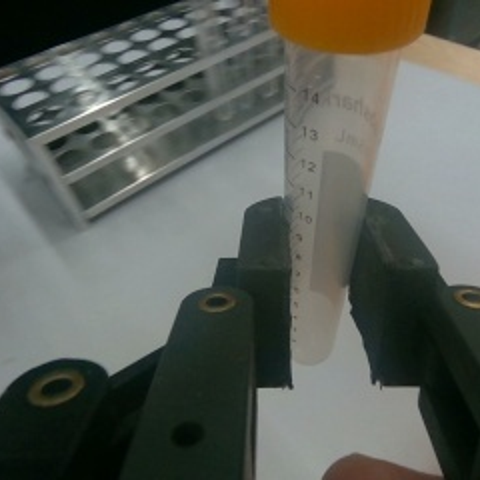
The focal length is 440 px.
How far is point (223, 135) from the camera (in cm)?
32.3
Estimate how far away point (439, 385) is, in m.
0.074
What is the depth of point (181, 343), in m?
0.064
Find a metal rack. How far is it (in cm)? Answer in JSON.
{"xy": [115, 105], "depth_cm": 25.5}
